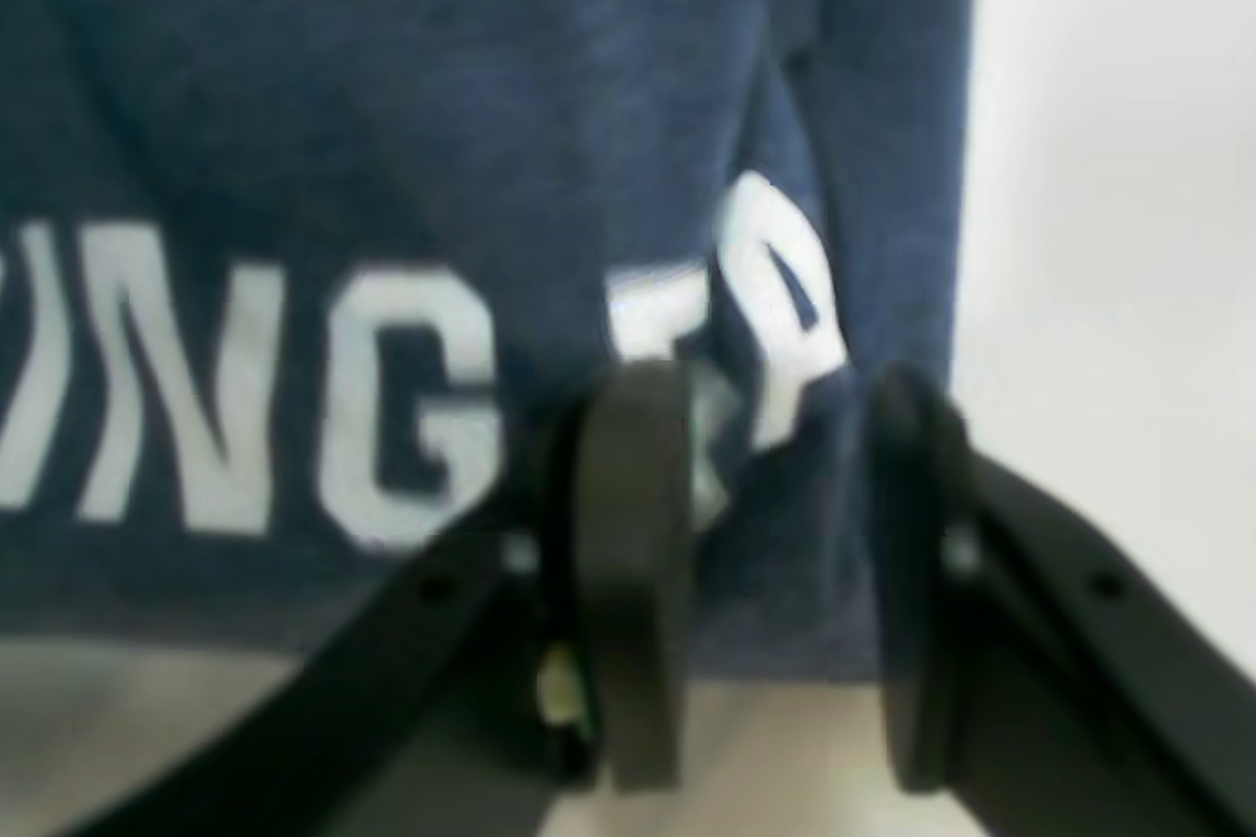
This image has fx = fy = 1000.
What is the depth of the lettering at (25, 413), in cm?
12.6
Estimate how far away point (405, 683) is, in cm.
7.2
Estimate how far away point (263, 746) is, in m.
0.07
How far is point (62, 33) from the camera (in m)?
0.13
